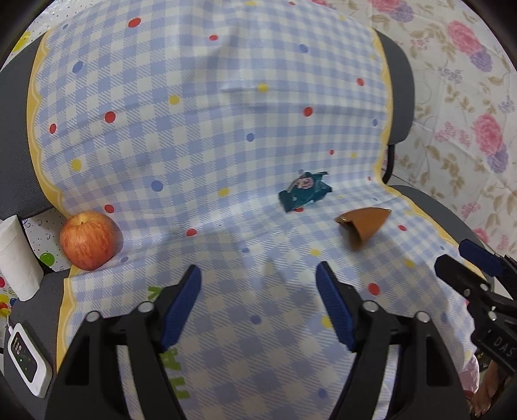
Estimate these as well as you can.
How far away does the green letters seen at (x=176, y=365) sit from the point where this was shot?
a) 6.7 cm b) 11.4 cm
b)
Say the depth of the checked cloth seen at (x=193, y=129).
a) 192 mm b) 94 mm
a)
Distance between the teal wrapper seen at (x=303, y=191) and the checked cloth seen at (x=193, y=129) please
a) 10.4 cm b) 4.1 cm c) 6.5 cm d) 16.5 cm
d)
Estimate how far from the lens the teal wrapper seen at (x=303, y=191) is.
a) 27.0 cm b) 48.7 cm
a)
